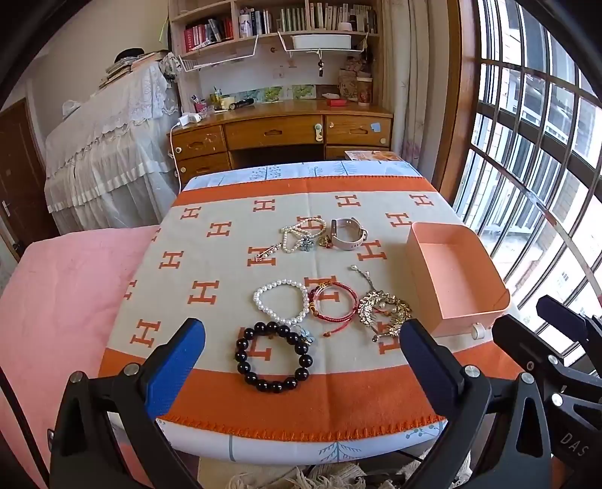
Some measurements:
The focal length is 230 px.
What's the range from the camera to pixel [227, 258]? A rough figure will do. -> About 15 in.
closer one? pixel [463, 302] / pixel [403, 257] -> Pixel [463, 302].
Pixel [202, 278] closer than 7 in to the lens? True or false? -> False.
